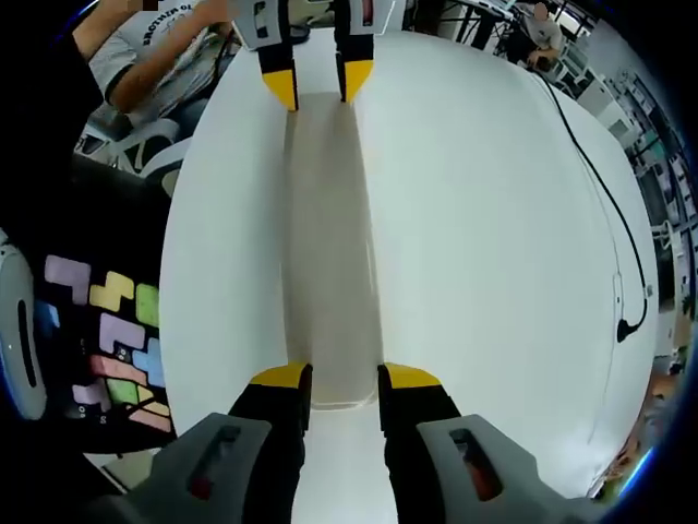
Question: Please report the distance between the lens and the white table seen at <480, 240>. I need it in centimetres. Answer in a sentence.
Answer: From where the picture was taken, the white table seen at <480, 240> is about 16.2 centimetres away.

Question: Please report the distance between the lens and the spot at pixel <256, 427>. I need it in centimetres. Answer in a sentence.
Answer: The spot at pixel <256, 427> has a depth from the camera of 5.4 centimetres.

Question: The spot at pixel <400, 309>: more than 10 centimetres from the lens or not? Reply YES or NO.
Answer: YES

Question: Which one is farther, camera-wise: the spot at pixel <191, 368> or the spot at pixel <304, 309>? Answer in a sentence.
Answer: Between the spot at pixel <191, 368> and the spot at pixel <304, 309>, the one lying at greater depth is the spot at pixel <191, 368>.

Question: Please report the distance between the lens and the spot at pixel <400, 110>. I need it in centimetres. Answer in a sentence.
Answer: From where the picture was taken, the spot at pixel <400, 110> is about 18.6 centimetres away.

